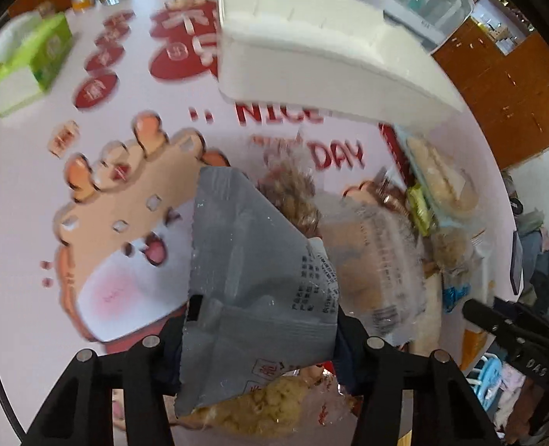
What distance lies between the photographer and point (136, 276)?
152 millimetres

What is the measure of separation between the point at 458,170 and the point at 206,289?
13.32 inches

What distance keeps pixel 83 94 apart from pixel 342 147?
29.6 cm

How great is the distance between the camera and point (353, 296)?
13.4cm

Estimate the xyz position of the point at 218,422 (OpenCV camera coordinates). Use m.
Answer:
(-0.037, 0.137, 0.117)

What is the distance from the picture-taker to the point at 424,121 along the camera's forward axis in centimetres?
25.5

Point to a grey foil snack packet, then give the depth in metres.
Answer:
(245, 267), 0.077 metres

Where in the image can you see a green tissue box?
(29, 63)

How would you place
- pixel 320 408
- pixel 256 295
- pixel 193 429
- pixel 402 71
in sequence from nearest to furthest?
pixel 256 295, pixel 193 429, pixel 320 408, pixel 402 71

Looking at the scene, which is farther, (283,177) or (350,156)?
(350,156)

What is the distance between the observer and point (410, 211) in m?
0.212

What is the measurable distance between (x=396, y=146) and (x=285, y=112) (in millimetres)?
154

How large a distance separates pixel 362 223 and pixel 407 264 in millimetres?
51

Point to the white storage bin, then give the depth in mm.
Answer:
(300, 52), 150 mm

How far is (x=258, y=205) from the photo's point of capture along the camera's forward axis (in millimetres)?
81

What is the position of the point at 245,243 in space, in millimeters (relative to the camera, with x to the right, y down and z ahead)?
(-10, 7, 78)

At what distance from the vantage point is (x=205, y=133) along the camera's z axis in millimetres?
198

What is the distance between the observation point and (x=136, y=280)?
151 millimetres

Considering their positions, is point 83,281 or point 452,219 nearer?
point 83,281

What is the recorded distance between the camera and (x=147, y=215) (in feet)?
0.544
